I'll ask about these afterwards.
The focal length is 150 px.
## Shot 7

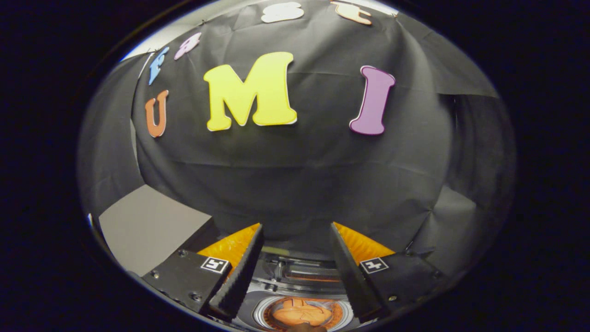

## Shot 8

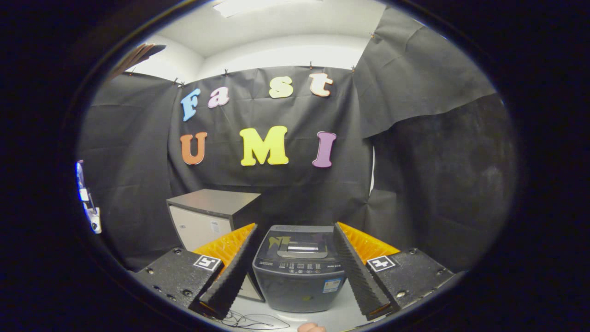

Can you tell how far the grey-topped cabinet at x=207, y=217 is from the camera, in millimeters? ~433 mm
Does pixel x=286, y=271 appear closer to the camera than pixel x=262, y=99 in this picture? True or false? true
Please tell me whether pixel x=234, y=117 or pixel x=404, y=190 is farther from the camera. pixel x=234, y=117
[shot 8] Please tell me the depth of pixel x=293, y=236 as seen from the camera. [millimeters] ~672 mm
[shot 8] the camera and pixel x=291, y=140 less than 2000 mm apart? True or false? true
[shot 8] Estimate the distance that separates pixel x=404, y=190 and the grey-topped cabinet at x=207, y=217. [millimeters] ~948 mm
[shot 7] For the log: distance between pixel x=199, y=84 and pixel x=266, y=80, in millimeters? ~312 mm
